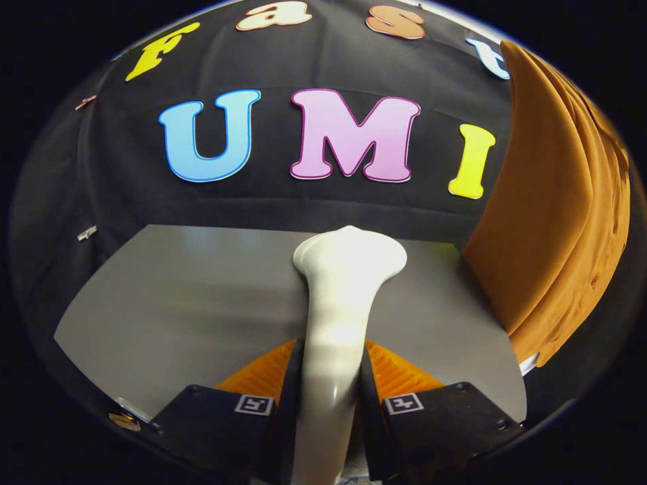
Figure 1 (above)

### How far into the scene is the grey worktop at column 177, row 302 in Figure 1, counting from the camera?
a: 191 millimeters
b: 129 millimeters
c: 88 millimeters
a

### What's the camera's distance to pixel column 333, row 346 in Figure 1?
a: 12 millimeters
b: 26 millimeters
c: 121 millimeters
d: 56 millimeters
c

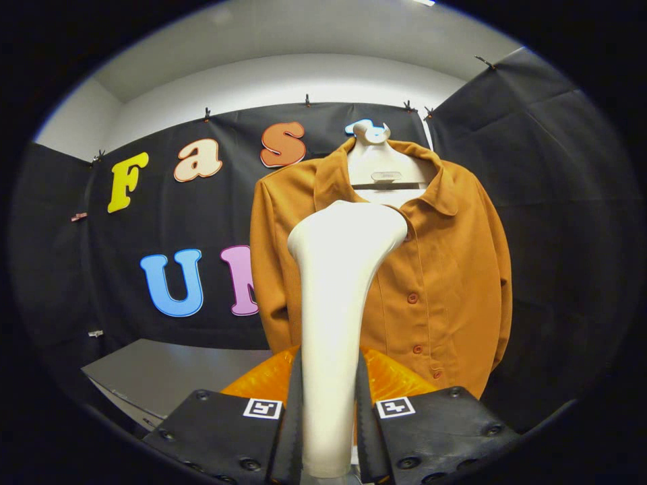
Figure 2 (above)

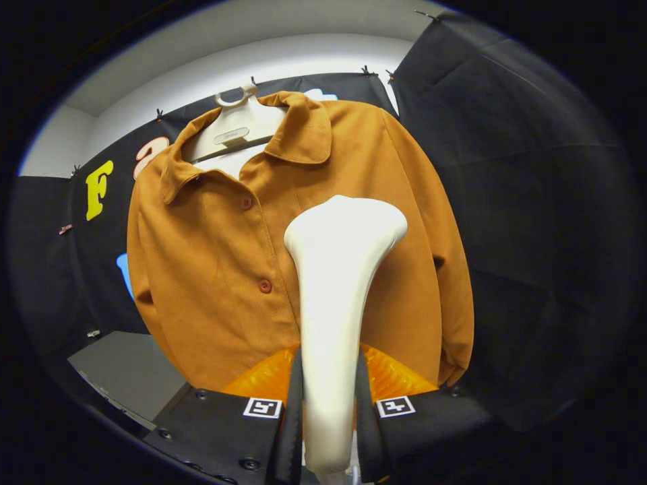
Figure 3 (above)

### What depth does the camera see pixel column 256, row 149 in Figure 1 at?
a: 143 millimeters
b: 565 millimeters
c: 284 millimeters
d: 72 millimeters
b

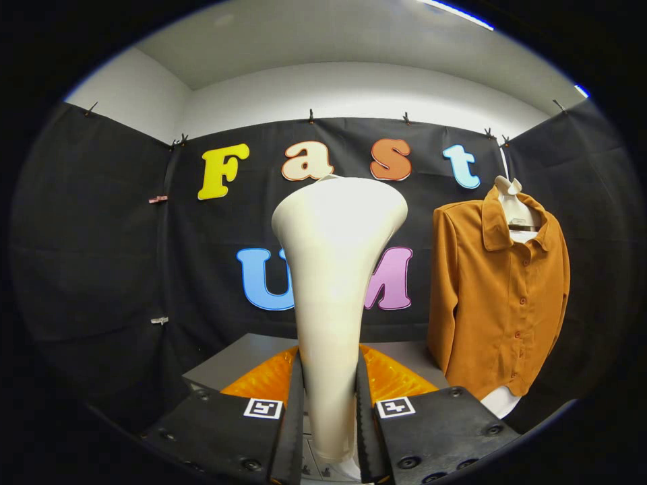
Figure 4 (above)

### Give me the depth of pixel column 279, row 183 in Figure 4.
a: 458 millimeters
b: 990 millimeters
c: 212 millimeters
b

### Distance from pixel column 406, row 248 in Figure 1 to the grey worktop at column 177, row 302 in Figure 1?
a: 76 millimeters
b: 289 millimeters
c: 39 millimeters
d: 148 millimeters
b

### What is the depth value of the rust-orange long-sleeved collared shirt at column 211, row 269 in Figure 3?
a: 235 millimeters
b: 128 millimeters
a

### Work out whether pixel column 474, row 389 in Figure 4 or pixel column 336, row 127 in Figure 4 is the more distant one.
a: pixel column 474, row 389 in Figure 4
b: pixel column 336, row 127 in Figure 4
b

